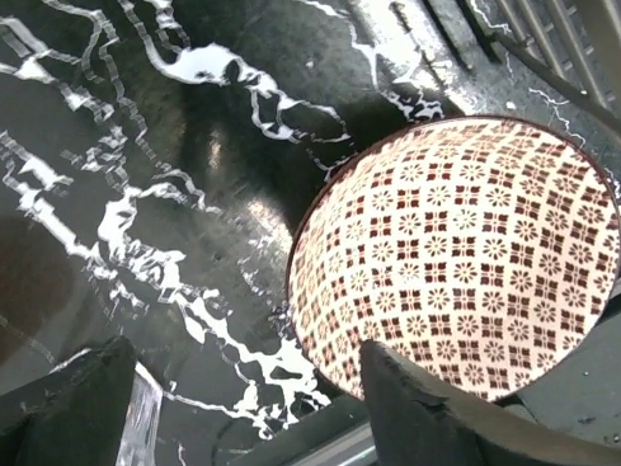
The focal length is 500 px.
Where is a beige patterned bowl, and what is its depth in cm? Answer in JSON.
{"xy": [460, 245], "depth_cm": 22.0}
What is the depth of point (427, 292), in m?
0.228
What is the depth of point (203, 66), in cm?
20.1
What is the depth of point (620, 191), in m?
0.219
